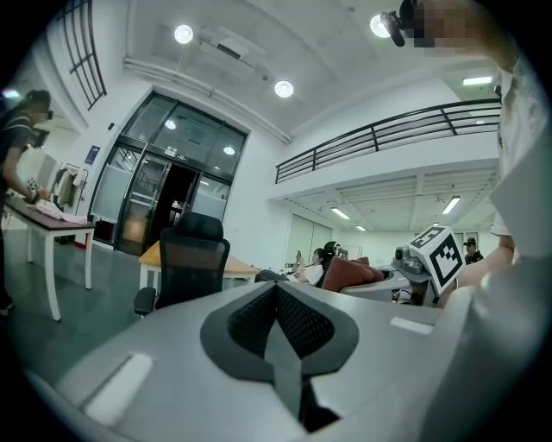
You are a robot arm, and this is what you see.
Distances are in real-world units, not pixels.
distance the spot at pixel (275, 268) to the spot at pixel (231, 282)	1.88 m
depth at the spot at pixel (311, 171)	2.95 m
sensor-to-spot at pixel (275, 268) distance	4.23 m
direct distance the spot at pixel (382, 213)–the spot at pixel (199, 132)	6.34 m
viewer distance to the spot at pixel (328, 218)	6.10 m
depth of the spot at pixel (254, 215)	3.86 m
Euclidean distance the spot at pixel (311, 171) to the spot at pixel (254, 215)	2.01 m
